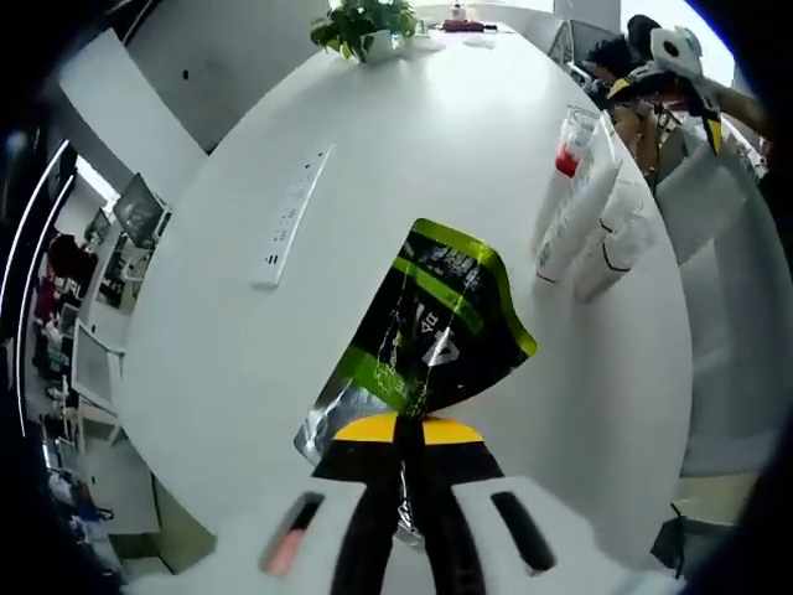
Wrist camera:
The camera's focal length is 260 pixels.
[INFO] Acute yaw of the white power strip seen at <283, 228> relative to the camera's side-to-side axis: 80 degrees
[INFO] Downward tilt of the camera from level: 65 degrees
